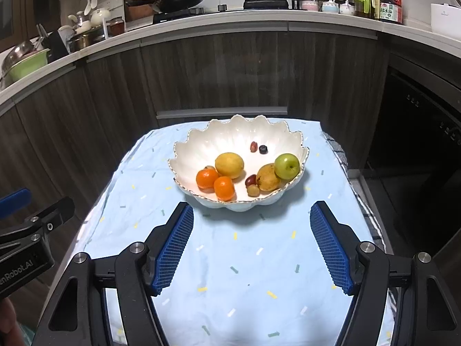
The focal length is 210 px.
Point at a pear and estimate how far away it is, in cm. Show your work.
Location: (269, 177)
Endpoints: (256, 184), (276, 174)
Size in pixels = sqrt((276 - 256)^2 + (184 - 174)^2) = 22 px
Actual size: about 4.1 cm
Distance from the camera = focal length * actual size / size in pixels = 210 * 4.1 / 22 = 39.1 cm
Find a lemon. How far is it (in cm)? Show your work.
Location: (229, 165)
Endpoints: (214, 160), (243, 169)
Size in pixels = sqrt((243 - 214)^2 + (169 - 160)^2) = 30 px
Actual size: about 6.1 cm
Distance from the camera = focal length * actual size / size in pixels = 210 * 6.1 / 30 = 42.7 cm
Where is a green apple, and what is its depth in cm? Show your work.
Location: (287, 166)
Endpoints: (277, 157), (296, 176)
Size in pixels = sqrt((296 - 277)^2 + (176 - 157)^2) = 27 px
Actual size: about 4.8 cm
Distance from the camera = focal length * actual size / size in pixels = 210 * 4.8 / 27 = 37.3 cm
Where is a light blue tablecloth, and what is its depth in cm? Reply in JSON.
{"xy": [248, 273], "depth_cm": 27.3}
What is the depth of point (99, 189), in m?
0.922
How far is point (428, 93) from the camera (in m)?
0.439
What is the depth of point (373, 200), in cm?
83.1
